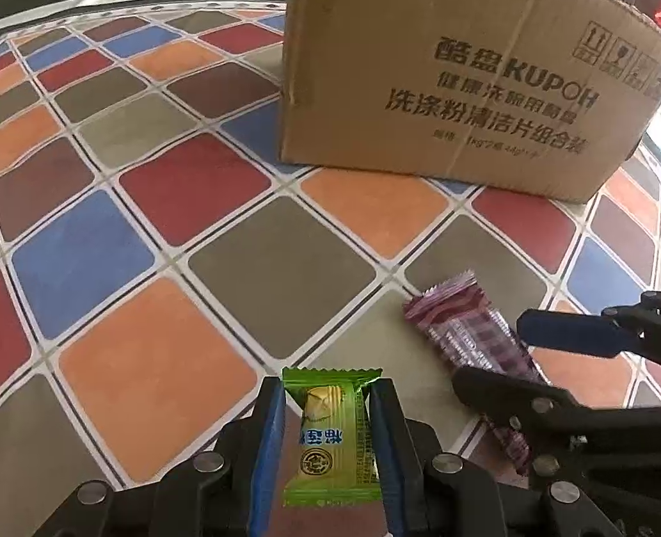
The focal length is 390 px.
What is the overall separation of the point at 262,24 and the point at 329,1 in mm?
273

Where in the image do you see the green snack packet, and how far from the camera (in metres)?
(332,434), 0.108 metres

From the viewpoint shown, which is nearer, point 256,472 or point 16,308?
point 256,472

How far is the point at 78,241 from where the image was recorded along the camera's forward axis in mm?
174

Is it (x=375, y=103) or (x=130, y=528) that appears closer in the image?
(x=130, y=528)

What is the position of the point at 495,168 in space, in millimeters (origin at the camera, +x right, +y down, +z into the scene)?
(103, -63, 225)

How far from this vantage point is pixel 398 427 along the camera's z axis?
0.298 ft

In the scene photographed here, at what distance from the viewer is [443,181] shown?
0.777 feet

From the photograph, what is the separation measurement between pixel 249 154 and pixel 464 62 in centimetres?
13.2

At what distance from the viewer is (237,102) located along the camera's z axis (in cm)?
25.8

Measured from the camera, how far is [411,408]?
153 millimetres

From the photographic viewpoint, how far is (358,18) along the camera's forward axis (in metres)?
0.15

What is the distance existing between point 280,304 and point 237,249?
0.04m

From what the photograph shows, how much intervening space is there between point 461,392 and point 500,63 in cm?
15.5

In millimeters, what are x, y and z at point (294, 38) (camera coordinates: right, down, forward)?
(-16, -103, 154)

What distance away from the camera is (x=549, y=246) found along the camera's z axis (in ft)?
0.73

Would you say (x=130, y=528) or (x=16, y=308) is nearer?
(x=130, y=528)

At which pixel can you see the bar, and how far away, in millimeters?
[460,329], 169 millimeters

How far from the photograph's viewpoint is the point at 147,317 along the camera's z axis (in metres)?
0.16
